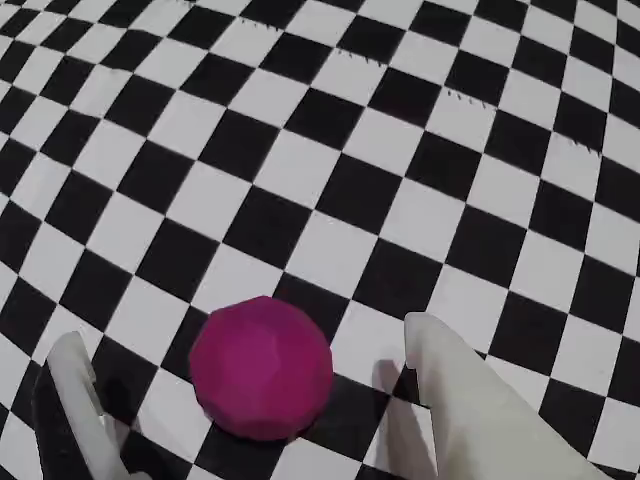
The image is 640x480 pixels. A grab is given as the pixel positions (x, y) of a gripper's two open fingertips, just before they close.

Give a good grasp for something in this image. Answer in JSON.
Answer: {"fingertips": [[184, 443], [352, 307]]}

